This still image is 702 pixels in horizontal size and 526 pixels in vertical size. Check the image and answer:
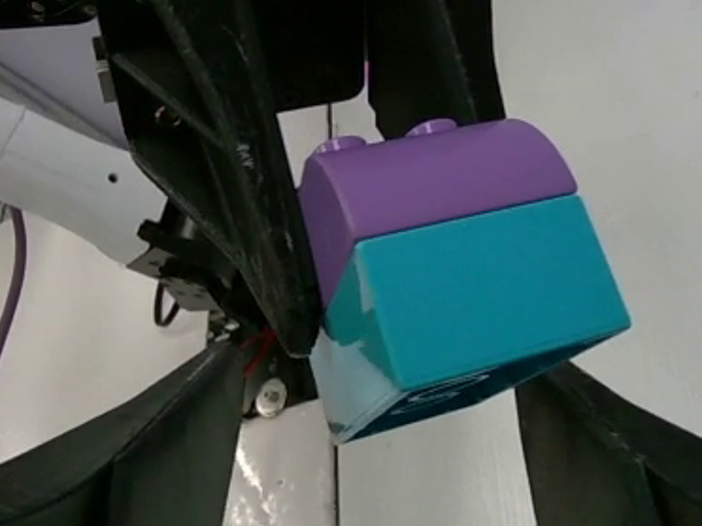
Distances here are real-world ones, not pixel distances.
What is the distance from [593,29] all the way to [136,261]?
0.368 meters

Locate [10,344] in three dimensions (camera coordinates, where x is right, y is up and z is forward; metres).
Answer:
(-0.384, -0.091, 0.849)

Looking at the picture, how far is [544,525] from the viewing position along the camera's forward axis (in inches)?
4.75

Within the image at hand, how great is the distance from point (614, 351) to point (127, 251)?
31.0cm

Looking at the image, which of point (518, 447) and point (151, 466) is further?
point (518, 447)

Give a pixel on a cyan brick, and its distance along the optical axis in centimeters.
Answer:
(468, 304), 9.0 centimeters

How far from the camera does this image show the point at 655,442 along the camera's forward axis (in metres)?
0.090

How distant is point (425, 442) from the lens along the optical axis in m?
0.474

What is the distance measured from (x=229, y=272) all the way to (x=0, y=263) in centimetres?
58.1

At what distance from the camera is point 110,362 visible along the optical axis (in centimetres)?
71.5

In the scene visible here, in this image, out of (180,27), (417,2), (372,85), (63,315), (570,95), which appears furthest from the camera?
(63,315)

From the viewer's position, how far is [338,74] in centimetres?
18.2

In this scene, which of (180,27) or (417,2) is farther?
(417,2)

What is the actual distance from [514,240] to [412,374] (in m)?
0.022

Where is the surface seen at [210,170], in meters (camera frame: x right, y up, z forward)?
(-0.030, 0.020, 0.159)

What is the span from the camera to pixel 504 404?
0.453 m

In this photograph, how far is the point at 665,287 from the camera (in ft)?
1.391

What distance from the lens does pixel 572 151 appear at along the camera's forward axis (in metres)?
0.505
